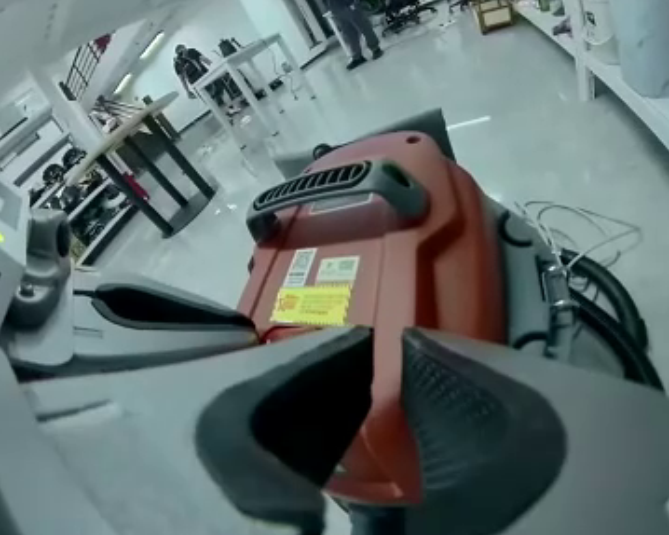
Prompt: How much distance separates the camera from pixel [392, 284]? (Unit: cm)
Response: 15.5 cm

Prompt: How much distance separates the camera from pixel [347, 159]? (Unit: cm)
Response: 24.1 cm

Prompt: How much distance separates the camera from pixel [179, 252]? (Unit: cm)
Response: 170.7 cm

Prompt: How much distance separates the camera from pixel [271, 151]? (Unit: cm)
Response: 204.5 cm

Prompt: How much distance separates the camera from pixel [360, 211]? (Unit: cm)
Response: 19.4 cm

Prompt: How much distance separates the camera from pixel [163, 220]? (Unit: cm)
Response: 190.6 cm

